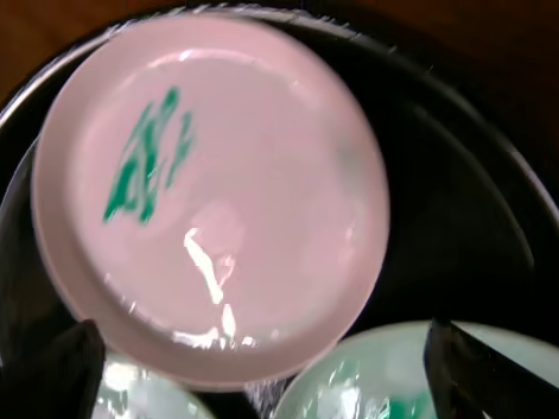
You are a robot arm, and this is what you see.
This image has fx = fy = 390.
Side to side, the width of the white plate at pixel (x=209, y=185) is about 176 mm.
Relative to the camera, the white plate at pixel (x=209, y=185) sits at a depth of 198 mm.
